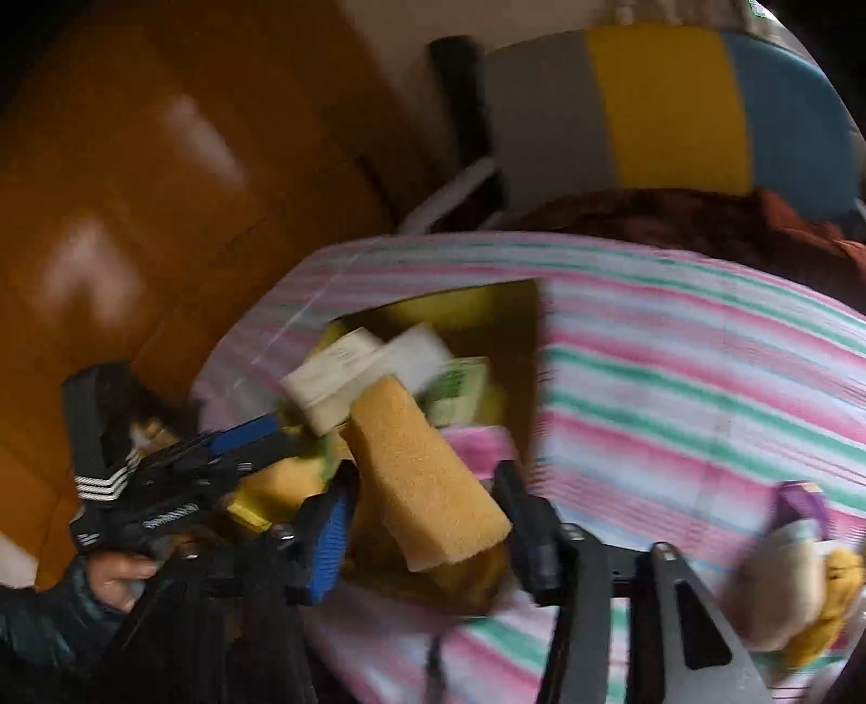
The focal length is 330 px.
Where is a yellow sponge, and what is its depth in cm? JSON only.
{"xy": [437, 512], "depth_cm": 8.5}
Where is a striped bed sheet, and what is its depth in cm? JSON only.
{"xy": [702, 382], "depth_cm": 20.5}
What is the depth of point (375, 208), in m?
1.16
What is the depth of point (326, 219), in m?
1.03
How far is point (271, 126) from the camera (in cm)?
76.6
